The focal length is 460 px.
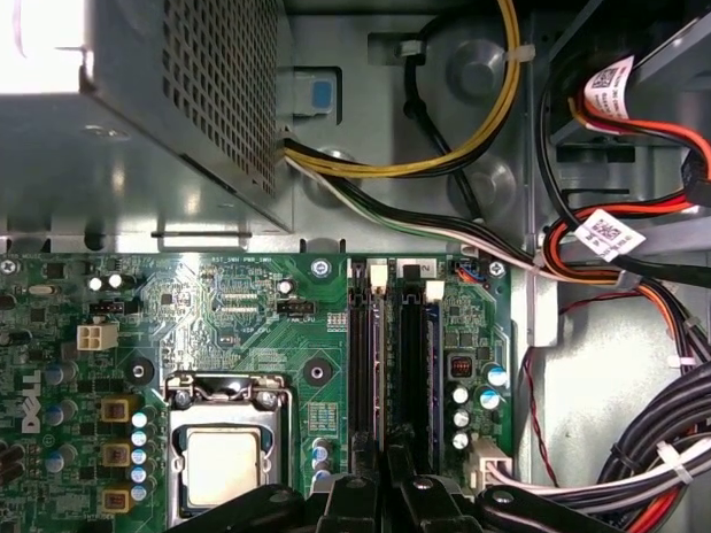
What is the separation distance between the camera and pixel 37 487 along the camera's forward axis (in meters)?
0.187

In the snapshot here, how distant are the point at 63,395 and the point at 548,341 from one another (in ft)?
0.677

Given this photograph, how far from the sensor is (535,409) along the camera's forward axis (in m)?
0.192

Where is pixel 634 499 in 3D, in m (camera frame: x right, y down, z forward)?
(0.083, 0.069, 0.133)

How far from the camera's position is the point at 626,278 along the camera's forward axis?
15.7 cm

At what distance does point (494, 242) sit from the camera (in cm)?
18.2

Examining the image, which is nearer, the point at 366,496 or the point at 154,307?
the point at 366,496

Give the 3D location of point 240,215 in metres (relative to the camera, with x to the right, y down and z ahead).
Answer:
(-0.036, -0.016, 0.142)

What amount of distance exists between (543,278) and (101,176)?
6.61 inches

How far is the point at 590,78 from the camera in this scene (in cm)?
13.9

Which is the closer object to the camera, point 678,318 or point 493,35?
point 678,318

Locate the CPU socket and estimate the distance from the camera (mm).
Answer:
(222, 457), 181 mm

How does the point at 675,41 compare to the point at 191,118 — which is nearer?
the point at 191,118

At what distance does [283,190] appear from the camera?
0.176m

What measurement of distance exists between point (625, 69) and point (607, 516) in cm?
13.4

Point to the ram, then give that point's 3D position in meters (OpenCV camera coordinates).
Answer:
[433, 372], at (0.030, 0.041, 0.176)

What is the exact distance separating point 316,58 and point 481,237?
10.8cm

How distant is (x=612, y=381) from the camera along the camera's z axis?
0.661ft

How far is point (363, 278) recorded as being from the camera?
0.176 metres
